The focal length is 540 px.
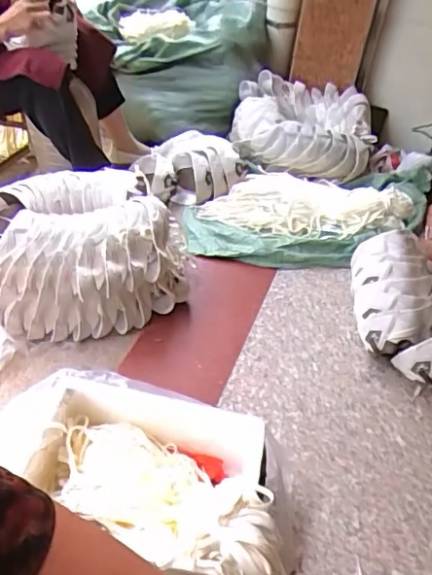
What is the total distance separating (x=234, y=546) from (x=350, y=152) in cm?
124.3

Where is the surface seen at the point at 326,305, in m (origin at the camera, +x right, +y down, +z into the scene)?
(0.265, 0.044, 1.305)

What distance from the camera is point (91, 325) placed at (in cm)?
119.5

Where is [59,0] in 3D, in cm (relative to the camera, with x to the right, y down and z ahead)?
(-45.9, -84.4, 163.4)

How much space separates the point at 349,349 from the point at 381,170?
753 mm

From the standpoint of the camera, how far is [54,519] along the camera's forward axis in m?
0.299

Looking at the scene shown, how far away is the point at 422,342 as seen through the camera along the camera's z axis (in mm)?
1085

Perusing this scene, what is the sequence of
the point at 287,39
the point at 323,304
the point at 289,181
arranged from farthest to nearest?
the point at 287,39, the point at 289,181, the point at 323,304

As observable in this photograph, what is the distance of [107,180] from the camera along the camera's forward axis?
4.153ft

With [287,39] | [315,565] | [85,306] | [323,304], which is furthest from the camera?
[287,39]

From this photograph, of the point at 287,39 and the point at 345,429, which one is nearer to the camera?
the point at 345,429

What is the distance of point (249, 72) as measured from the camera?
5.707 ft

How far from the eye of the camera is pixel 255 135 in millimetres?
1654

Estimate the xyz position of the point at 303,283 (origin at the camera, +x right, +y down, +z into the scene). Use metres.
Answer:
(0.219, -0.011, 1.373)

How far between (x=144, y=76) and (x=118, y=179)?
847 millimetres

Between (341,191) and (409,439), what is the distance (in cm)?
78.1

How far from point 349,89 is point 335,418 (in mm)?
1123

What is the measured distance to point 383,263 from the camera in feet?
4.013

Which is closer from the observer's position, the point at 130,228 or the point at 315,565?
the point at 315,565

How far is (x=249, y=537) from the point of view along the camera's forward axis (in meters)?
0.669

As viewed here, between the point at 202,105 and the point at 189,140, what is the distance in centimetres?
32.0

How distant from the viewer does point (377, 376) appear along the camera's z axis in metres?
1.138

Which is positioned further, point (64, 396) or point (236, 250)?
point (236, 250)
